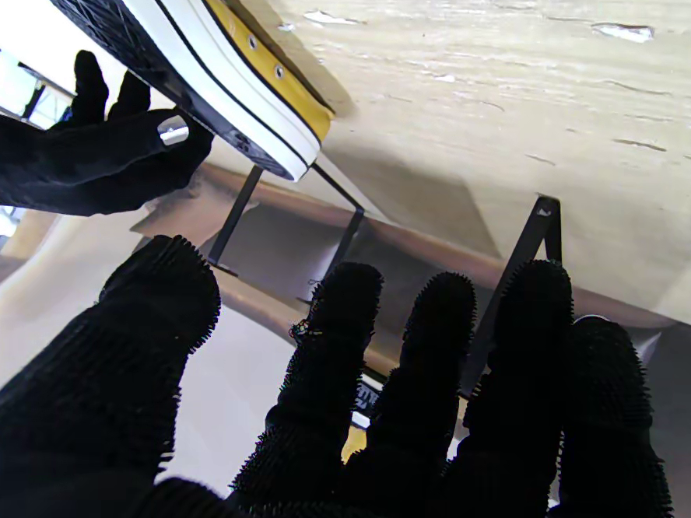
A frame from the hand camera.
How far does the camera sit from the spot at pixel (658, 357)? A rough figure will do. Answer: 41 cm.
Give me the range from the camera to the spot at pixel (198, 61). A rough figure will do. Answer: 23 cm.
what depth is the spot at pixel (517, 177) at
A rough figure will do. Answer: 29 cm.
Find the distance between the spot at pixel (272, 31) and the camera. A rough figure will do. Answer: 26 cm.
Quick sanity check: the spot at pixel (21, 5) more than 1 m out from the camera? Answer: No.
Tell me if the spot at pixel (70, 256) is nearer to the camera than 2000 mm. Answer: Yes.
